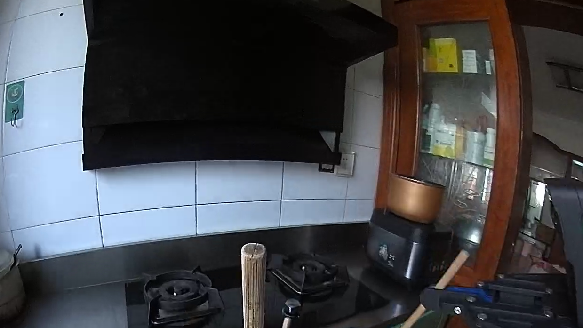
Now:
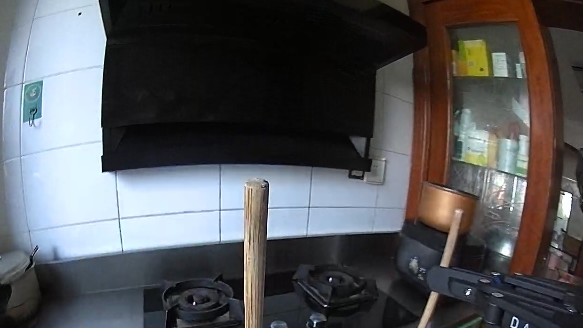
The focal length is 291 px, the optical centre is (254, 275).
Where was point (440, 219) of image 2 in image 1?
[409, 208]
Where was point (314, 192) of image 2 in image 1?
[285, 185]
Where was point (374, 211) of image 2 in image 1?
[344, 202]
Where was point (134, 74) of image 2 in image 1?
[114, 74]
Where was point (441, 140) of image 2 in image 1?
[409, 133]
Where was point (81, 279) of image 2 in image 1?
[63, 275]
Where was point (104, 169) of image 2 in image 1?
[85, 168]
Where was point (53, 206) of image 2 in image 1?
[35, 205]
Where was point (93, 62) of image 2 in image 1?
[75, 63]
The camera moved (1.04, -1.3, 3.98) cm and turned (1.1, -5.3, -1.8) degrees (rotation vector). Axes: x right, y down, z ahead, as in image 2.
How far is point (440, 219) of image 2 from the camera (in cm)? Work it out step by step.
Same point in image 1: (409, 208)
Lens distortion: too large to triangulate
Depth ≈ 79.1 cm
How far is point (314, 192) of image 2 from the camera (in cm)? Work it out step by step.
Same point in image 1: (285, 185)
Lens distortion: small
Without the rotation = (285, 185) rotated by (-1.1, 5.3, 1.8) degrees = (315, 191)
Parallax in x = 315 − 314 = 1 px, too small to triangulate
Depth ≈ 101.0 cm
